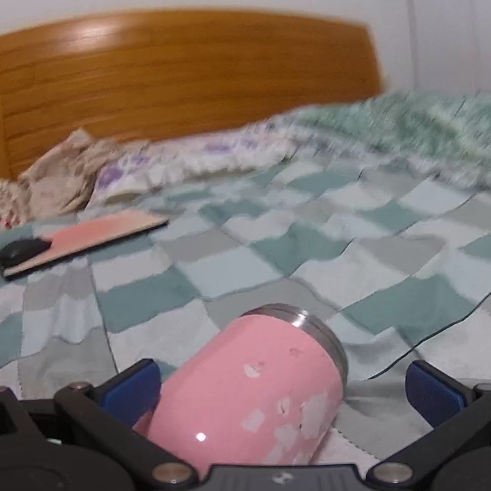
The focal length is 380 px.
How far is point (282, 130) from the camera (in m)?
1.048
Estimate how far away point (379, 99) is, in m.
1.136
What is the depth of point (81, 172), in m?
0.833
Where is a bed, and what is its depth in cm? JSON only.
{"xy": [384, 232], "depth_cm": 52.2}
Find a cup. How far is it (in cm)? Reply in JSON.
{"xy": [252, 389], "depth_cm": 16.1}
